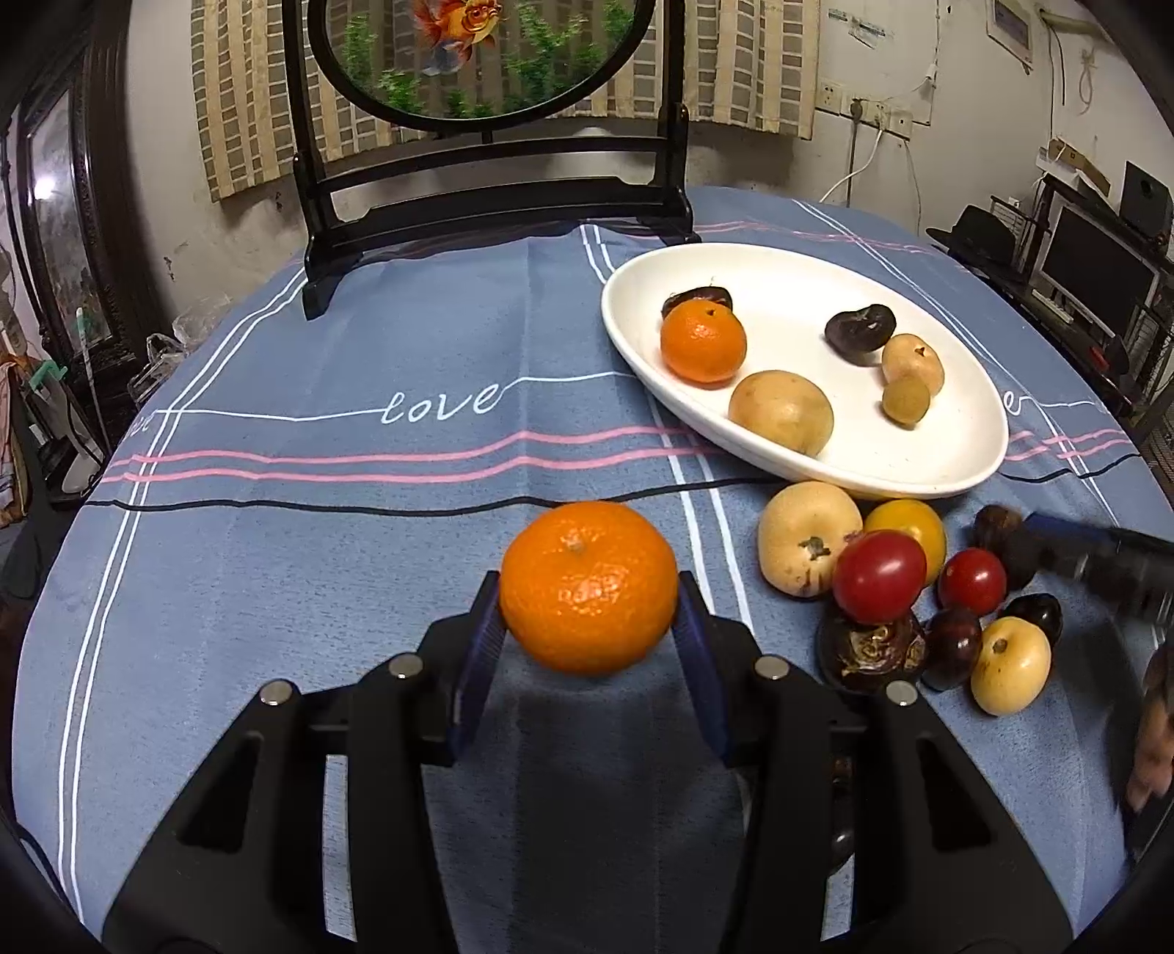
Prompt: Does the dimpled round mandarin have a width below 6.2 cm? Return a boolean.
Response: true

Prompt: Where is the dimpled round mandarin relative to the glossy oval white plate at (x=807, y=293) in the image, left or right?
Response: left

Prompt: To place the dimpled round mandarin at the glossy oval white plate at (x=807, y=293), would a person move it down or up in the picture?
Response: up

